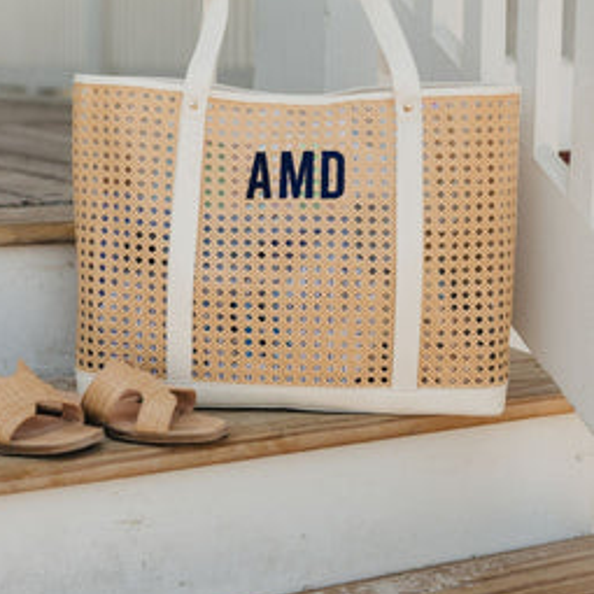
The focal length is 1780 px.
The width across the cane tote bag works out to 0.44 m.
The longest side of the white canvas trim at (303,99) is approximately 0.46 m.
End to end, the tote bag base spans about 0.45 m.
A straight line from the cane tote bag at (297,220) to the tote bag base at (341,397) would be 0.19 m long.
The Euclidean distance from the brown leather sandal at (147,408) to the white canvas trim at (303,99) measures 0.36 m.
